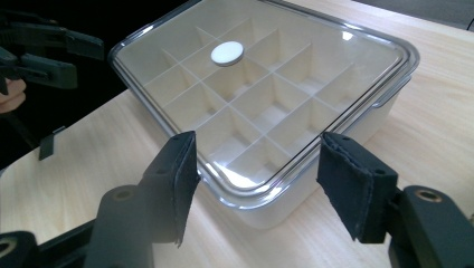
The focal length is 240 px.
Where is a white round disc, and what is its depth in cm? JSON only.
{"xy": [227, 53], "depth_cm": 25.3}
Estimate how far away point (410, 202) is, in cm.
6.1
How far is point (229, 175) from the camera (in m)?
0.17
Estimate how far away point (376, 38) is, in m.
0.22
